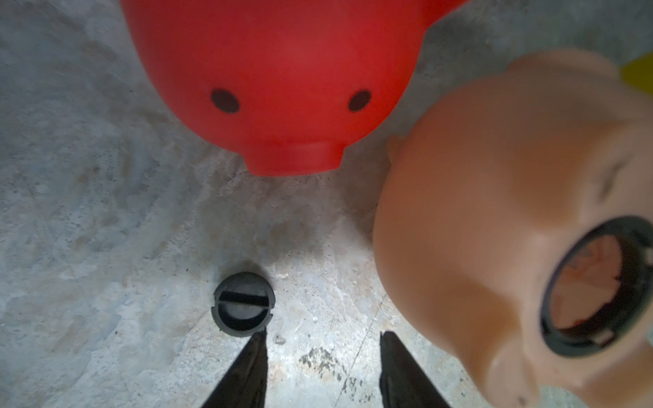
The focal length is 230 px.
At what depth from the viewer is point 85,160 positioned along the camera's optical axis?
0.12m

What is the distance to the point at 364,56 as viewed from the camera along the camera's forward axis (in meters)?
0.06

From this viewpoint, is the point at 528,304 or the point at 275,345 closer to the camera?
the point at 528,304

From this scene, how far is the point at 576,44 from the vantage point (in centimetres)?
18.2

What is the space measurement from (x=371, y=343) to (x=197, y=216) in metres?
0.14

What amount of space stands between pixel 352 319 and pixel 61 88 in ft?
0.68

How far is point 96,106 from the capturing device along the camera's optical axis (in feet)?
0.41

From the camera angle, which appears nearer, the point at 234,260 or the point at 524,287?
the point at 524,287

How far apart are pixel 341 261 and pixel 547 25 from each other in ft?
0.73

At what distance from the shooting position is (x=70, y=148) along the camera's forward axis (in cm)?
12.3

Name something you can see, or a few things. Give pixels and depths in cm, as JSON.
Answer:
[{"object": "black plug", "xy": [243, 307], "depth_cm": 13.5}, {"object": "red piggy bank", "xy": [280, 75], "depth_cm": 5.9}]

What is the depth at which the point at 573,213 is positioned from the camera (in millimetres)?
60

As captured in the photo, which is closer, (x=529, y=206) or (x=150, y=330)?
(x=529, y=206)

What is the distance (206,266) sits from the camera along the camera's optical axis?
0.14m

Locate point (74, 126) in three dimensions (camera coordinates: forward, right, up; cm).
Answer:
(12.3, -13.5, 3.9)

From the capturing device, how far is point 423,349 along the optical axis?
0.538ft

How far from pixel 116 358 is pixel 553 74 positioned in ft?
0.77

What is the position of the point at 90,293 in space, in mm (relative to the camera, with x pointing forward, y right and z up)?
(126, -132, -47)
